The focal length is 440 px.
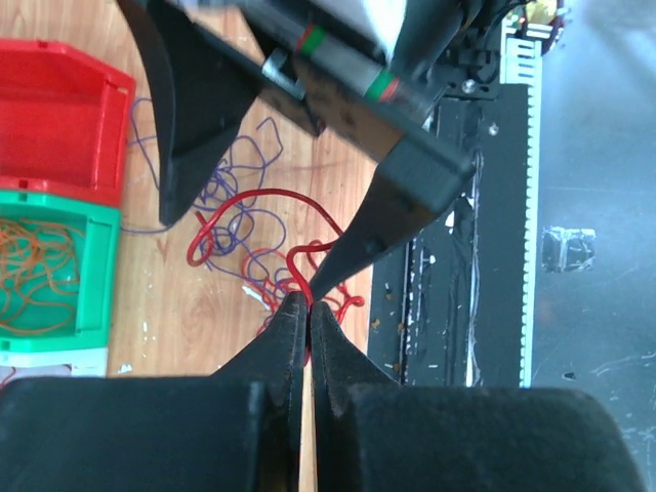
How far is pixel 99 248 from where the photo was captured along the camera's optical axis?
36.7 cm

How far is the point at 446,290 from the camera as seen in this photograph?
44.5 centimetres

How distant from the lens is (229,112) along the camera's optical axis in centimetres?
20.4

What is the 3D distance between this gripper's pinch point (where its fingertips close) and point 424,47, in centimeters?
9.6

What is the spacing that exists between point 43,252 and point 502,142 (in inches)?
18.05

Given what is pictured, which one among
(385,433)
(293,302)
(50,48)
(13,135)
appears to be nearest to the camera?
(385,433)

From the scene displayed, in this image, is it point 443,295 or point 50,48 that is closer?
point 50,48

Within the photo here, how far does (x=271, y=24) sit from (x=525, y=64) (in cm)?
43.3

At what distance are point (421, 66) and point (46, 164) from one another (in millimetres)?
389

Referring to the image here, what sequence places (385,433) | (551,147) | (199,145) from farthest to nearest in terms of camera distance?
(551,147) → (199,145) → (385,433)

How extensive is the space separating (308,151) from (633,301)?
1.218 ft

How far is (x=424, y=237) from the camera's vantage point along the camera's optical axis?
44.7cm

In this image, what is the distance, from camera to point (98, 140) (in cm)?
36.8

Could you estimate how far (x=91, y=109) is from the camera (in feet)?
1.349

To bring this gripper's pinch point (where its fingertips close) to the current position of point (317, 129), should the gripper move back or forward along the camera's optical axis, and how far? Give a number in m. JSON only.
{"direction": "forward", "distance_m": 0.051}

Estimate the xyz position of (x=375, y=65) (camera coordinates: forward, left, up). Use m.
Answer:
(0.121, -0.013, 0.049)

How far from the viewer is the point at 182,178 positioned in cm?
20.3

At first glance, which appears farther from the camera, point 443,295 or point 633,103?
point 633,103

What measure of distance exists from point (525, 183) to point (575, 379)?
20.5cm

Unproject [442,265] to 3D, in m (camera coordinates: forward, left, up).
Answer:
(0.447, -0.113, -0.020)

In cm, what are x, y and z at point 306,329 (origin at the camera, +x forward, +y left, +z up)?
(11.3, 0.6, -2.1)

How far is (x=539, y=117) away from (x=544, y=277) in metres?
0.168

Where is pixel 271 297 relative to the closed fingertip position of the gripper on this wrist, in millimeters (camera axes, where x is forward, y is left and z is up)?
(273, 48, -30)

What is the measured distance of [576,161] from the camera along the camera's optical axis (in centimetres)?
47.4

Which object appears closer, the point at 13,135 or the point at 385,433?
the point at 385,433

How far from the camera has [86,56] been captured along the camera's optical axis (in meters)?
0.354

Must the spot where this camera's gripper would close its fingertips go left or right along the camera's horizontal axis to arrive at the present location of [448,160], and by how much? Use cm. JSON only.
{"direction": "right", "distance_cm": 3.8}
